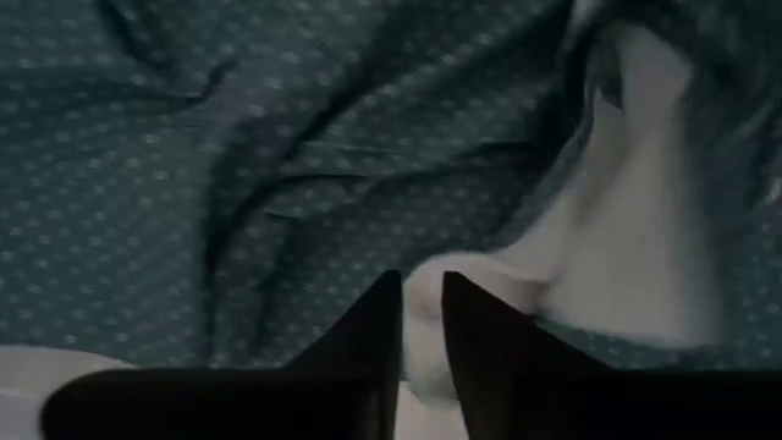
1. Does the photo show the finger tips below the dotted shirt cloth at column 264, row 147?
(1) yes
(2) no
1
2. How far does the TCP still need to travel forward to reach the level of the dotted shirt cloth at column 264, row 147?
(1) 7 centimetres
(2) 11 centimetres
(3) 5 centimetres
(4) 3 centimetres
1
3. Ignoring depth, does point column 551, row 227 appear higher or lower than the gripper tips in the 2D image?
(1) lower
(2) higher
2
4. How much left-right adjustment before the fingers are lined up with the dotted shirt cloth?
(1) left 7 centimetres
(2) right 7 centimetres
1
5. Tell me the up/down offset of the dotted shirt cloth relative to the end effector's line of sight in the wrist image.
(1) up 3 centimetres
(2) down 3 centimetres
1
